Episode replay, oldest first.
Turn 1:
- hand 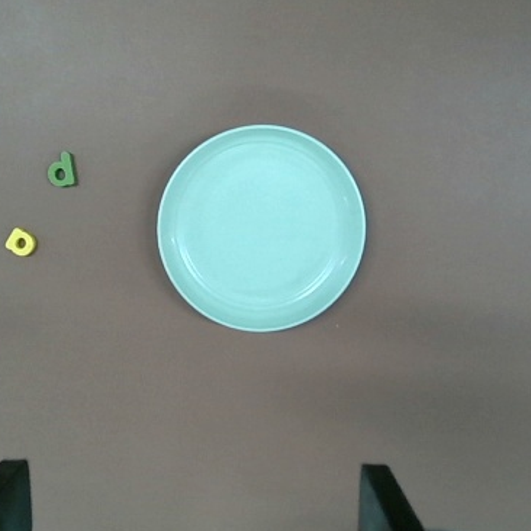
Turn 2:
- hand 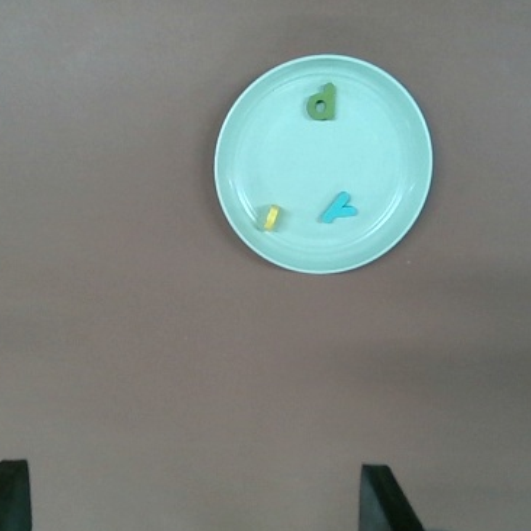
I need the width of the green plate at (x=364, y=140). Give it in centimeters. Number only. 20.0
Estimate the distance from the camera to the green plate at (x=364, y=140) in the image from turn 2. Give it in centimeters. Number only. 52.4
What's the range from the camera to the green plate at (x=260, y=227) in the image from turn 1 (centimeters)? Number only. 55.7
